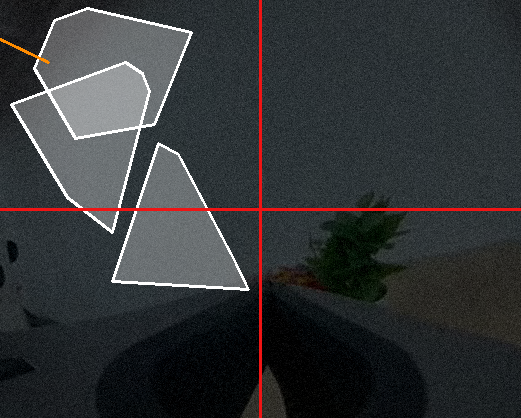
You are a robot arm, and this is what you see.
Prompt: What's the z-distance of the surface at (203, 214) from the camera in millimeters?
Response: The depth of the surface at (203, 214) is 1201 mm.

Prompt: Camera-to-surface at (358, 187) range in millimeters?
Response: The surface at (358, 187) sits 903 mm from the camera.

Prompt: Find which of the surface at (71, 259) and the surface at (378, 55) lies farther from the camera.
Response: Between the surface at (71, 259) and the surface at (378, 55), the greater distance from the camera belongs to the surface at (71, 259).

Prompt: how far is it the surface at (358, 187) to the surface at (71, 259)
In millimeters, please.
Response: Straight-line distance, the surface at (358, 187) to the surface at (71, 259): 2002 mm.

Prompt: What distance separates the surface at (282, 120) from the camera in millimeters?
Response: In this image, the depth of the surface at (282, 120) is roughly 953 mm.

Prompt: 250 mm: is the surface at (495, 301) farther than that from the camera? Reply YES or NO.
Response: YES

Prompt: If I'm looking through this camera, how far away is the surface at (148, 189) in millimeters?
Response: From where the picture was taken, the surface at (148, 189) is about 1315 mm away.

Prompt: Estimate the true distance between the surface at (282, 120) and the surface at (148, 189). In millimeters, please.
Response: Straight-line distance, the surface at (282, 120) to the surface at (148, 189): 770 mm.

